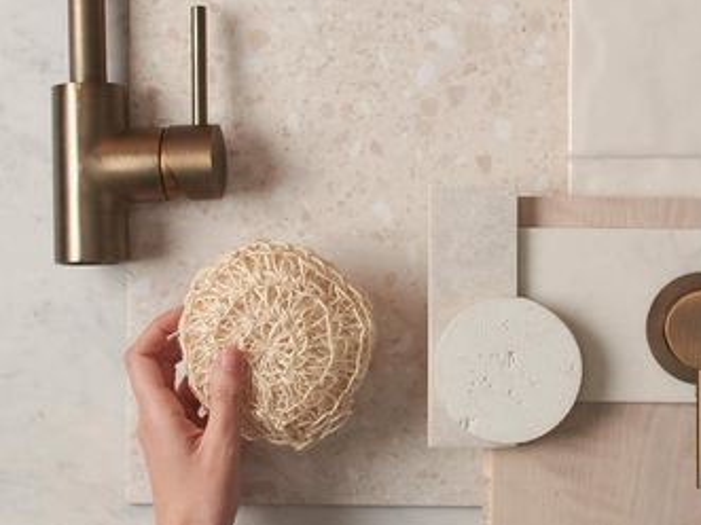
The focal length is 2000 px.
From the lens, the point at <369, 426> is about 1.31 m away.
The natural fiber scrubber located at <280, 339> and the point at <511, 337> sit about 0.15 m from each other.
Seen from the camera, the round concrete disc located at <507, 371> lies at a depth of 1.25 m.
